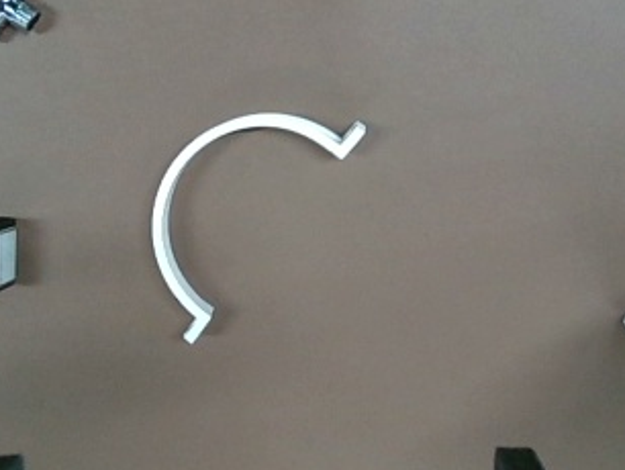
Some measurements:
From the viewpoint of this photo, point (115, 307) is 0.590m away.
The direct distance between point (213, 444) and point (129, 240) works out to 0.168m.
Seen from the camera, point (399, 321) lies at a depth of 0.594m.
From the viewpoint of this photo, point (203, 452) is 0.613m away.
The distance between the lens and point (213, 444) is 0.612m.
The Euclidean distance from point (278, 393) to point (338, 432) measures 0.054m.
The camera is separated from point (278, 393) by 0.604m.
